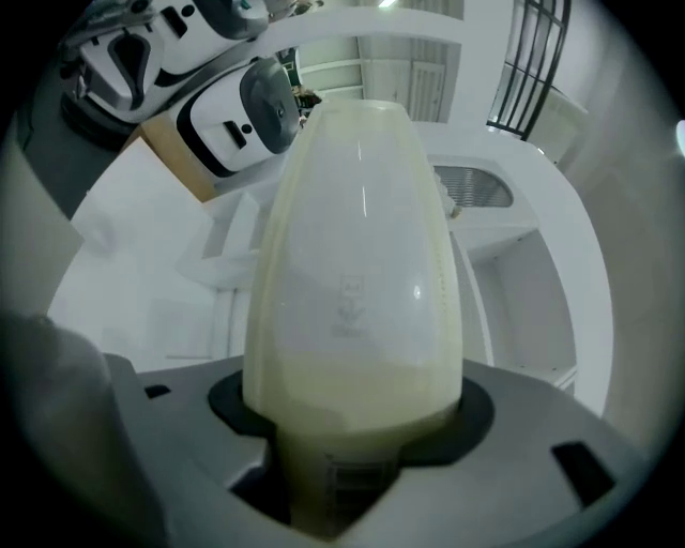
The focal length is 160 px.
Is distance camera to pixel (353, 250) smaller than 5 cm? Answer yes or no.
no
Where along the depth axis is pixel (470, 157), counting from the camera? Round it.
39 cm
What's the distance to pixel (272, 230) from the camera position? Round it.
8 cm
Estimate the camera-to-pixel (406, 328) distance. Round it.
6 cm
